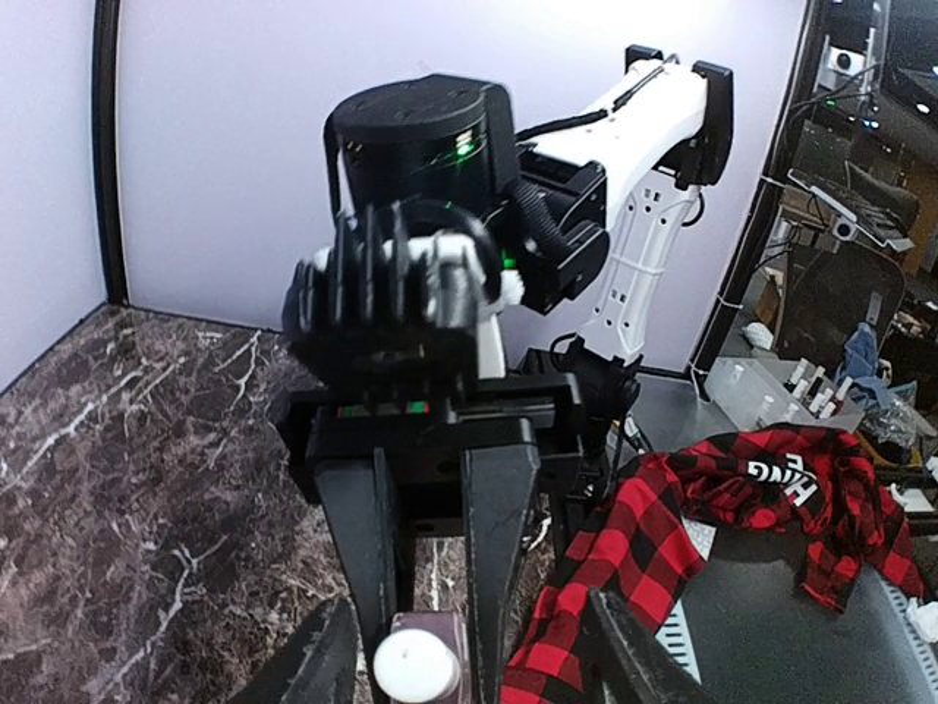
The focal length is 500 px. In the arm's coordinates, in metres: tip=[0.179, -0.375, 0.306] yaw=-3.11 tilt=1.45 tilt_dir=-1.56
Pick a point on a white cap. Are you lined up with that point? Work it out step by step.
White cap: at (415, 668)
Going straight down, the gripper lands at: (447, 677)
Gap right in the picture ≈ -0.010 m
Gap up in the picture ≈ -0.011 m
Picture right, in the arm's axes = (cos(yaw), sin(yaw)) = (cos(-3.11), sin(-3.11)) = (-1.000, -0.032)
Picture up, in the arm's axes = (-sin(yaw), cos(yaw)) = (0.032, -1.000)
Move = gap right × picture right + gap up × picture up = -0.010 × (-1.000, -0.032) + (-0.011) × (0.032, -1.000) = (0.010, 0.011) m
New position = tip + move = (0.179, -0.375) + (0.010, 0.011) = (0.189, -0.364) m
Distance to move = √(0.010² + 0.011²) = 0.015 m
Lined up (within 0.02 m)? 0.015 < 0.02, so yes
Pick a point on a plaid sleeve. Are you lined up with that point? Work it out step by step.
Plaid sleeve: at (633, 549)
Going straight down, the gripper lands at: (447, 677)
Gap right in the picture ≈ 0.204 m
Gap up in the picture ≈ 0.227 m
Picture right, in the arm's axes = (cos(yaw), sin(yaw)) = (cos(-3.11), sin(-3.11)) = (-1.000, -0.032)
Picture up, in the arm's axes = (-sin(yaw), cos(yaw)) = (0.032, -1.000)
Move = gap right × picture right + gap up × picture up = 0.204 × (-1.000, -0.032) + 0.227 × (0.032, -1.000) = (-0.197, -0.234) m
New position = tip + move = (0.179, -0.375) + (-0.197, -0.234) = (-0.018, -0.609) m
Distance to move = √((-0.197)² + (-0.234)²) = 0.306 m
Lined up (within 0.02 m)? 0.306 ≥ 0.02, so no
